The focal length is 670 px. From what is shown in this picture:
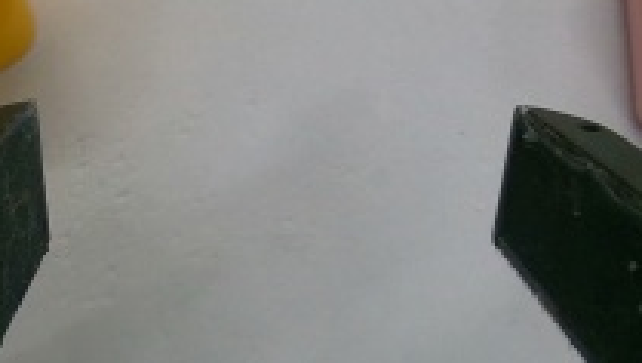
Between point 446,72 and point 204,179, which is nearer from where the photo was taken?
point 204,179

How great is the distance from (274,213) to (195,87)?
39 mm

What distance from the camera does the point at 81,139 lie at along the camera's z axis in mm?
155

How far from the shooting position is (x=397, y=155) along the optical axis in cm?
17.4

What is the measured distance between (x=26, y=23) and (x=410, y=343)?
0.393 feet

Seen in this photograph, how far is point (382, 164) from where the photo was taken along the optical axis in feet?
0.564

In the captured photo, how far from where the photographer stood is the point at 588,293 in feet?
0.306

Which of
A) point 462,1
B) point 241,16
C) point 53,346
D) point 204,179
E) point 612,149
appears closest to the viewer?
point 612,149

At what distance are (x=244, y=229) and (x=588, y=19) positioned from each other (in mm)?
127

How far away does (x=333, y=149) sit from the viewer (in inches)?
6.71

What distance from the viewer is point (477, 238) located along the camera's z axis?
0.170 m

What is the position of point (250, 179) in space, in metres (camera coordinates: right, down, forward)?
(-0.018, 0.000, 0.161)

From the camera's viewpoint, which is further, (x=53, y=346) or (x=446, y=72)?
(x=446, y=72)

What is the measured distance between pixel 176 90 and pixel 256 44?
26mm

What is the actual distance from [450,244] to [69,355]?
3.61 inches

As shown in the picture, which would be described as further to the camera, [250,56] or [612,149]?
[250,56]

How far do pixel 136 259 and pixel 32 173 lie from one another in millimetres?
52

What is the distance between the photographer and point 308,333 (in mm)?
150

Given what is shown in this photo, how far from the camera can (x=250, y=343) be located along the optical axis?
14.5 centimetres

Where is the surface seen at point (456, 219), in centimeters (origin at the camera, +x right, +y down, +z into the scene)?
(3.2, 0.9, 17.0)

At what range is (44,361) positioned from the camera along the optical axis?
0.133m

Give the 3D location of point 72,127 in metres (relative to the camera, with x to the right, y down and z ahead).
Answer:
(-0.061, -0.013, 0.156)

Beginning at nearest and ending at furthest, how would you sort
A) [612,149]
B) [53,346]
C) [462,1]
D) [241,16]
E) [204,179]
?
[612,149] → [53,346] → [204,179] → [241,16] → [462,1]
